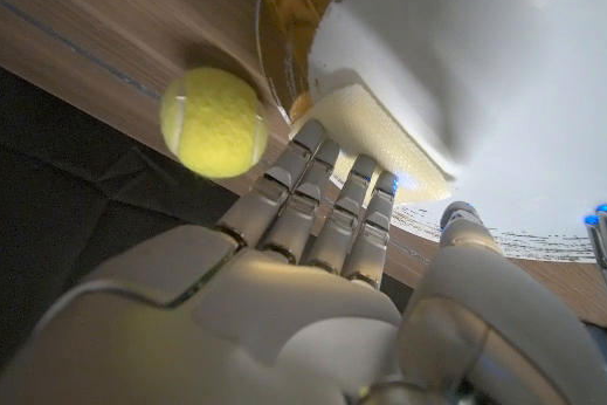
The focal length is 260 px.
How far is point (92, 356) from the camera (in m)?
0.048
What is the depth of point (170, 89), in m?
0.144
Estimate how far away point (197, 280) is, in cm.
6.1
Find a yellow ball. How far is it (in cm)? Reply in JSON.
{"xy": [213, 122], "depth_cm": 14.0}
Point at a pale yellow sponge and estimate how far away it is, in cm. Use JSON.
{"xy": [381, 131], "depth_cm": 12.9}
